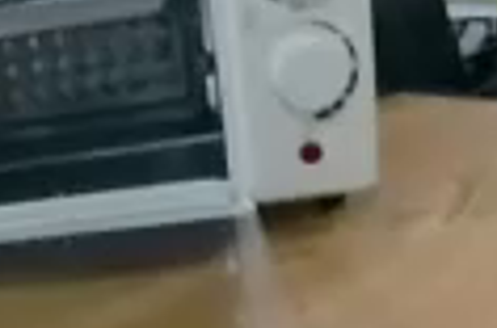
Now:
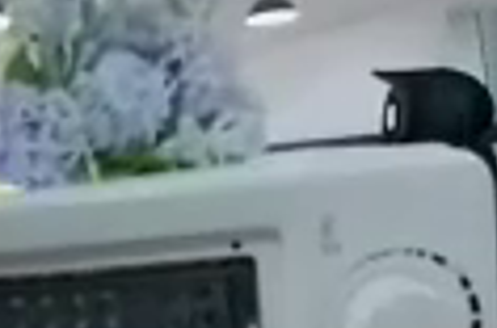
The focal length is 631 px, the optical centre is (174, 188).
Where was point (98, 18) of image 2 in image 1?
out of view
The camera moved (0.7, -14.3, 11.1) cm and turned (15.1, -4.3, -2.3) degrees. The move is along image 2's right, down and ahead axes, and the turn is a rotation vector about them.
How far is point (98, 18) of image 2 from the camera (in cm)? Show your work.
In image 1: out of view, so can't triangulate
Depth ≈ 25.0 cm
